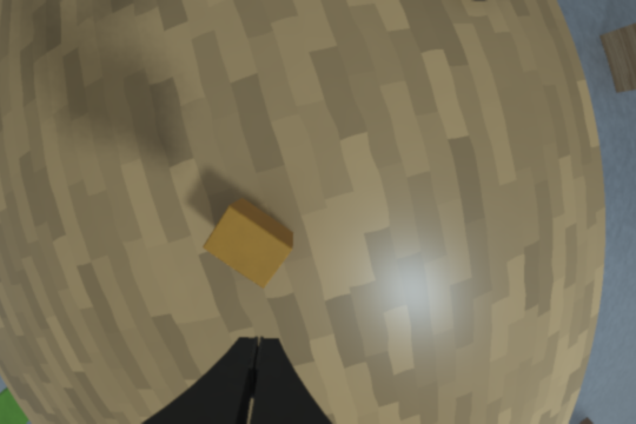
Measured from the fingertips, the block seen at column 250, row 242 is 9.7cm away.
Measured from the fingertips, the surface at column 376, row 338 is 18.9cm away.
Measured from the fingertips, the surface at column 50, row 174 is 28.3cm away.
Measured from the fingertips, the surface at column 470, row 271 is 22.8cm away.
